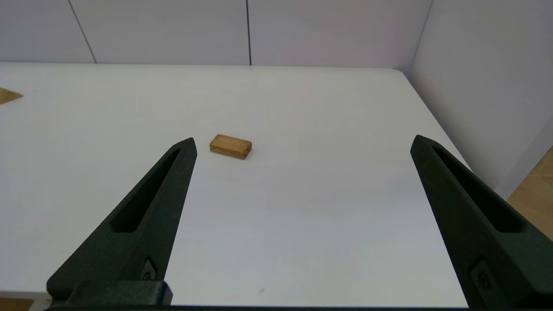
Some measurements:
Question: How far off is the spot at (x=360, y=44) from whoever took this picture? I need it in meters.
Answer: 0.616 meters

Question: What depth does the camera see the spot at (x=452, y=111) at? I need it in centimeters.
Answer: 48.7 centimeters

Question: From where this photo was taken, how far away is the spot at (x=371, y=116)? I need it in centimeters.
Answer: 49.4 centimeters

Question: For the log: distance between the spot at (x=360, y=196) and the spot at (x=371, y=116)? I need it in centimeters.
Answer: 20.1 centimeters

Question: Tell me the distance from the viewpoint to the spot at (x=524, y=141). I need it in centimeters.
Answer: 34.3 centimeters

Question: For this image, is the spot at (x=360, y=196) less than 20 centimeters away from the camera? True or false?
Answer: False

